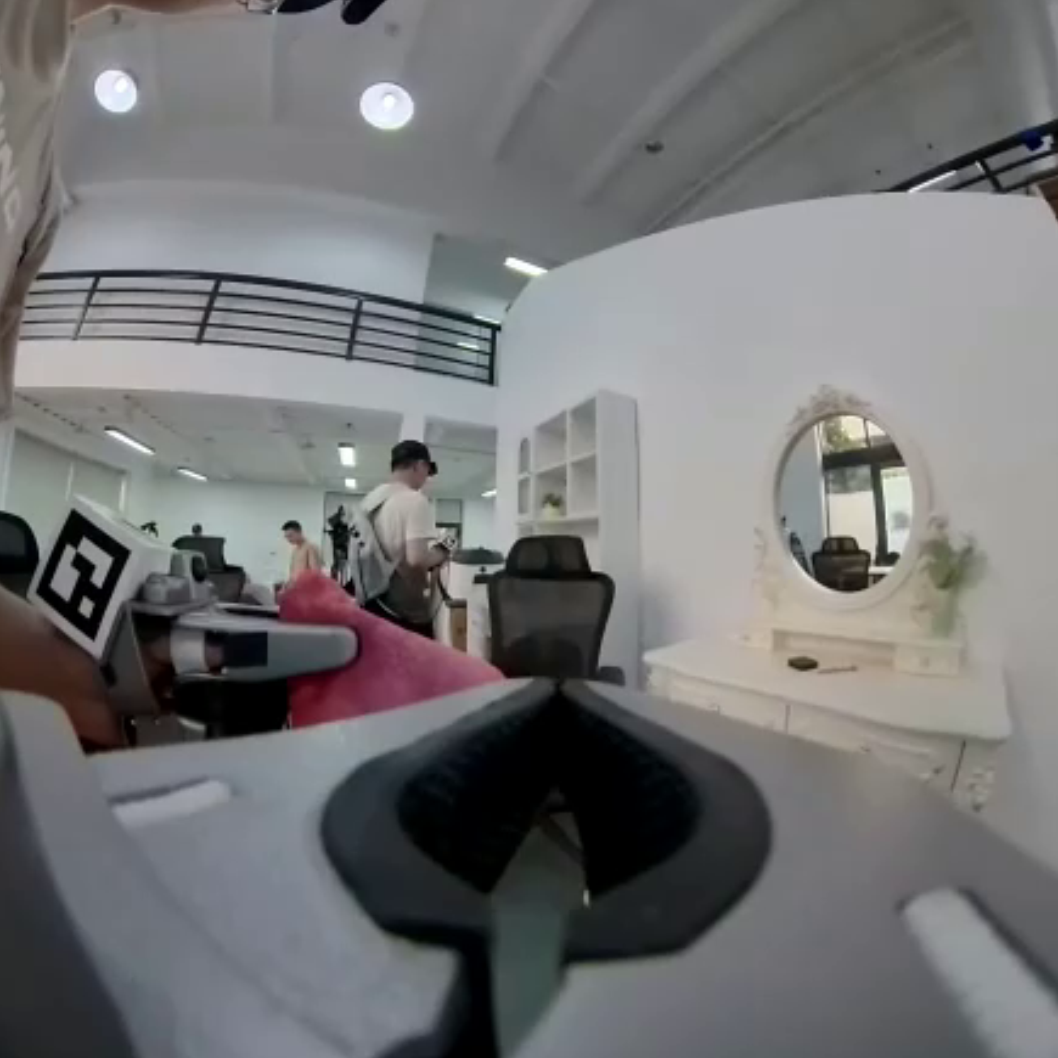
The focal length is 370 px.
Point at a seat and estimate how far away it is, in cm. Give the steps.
Position in the image: (550, 606)
Edges: (490, 610), (609, 610)
Apparent size = 609 - 490 = 119 px
Physical size ≈ 49.4 cm
Depth = focal length * physical size / apparent size = 370 * 49.4 / 119 = 153.6 cm
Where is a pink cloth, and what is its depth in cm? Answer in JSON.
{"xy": [400, 667], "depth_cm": 20.9}
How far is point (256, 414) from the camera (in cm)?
303.8
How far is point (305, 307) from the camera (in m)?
2.907
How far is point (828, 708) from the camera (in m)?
0.665
